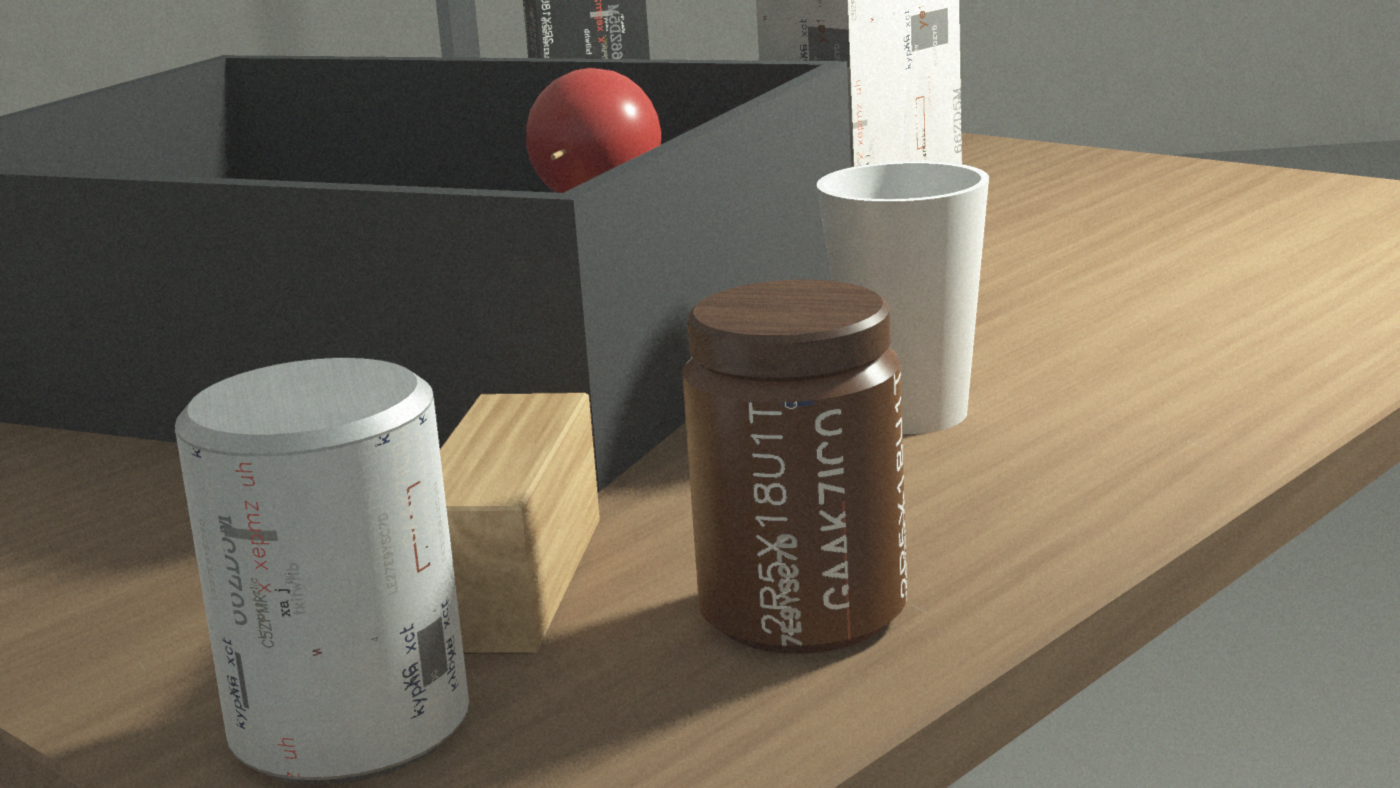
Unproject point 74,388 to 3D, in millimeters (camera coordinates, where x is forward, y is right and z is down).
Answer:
(855, -285, -2)

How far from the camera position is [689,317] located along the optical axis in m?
0.601

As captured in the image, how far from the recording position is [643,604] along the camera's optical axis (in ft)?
2.140

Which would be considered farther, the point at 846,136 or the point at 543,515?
the point at 846,136

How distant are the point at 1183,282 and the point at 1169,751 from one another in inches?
40.55

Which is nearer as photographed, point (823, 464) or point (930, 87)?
point (823, 464)

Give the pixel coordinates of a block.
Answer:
(518, 514)

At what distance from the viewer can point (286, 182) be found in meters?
0.776

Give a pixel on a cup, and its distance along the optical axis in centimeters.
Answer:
(914, 270), 76.0 centimeters

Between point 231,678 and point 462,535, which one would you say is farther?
point 462,535

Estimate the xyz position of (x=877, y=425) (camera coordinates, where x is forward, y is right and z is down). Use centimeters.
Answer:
(58.9, 5.6, 1.0)

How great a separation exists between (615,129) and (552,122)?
30 millimetres

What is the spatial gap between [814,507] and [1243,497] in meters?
0.207

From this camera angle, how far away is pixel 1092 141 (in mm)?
4375

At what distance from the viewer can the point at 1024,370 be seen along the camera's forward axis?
0.859m

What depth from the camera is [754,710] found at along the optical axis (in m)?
0.577

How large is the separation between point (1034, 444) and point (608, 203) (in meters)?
0.201

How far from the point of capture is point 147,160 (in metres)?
1.066

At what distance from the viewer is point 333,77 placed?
109.3cm
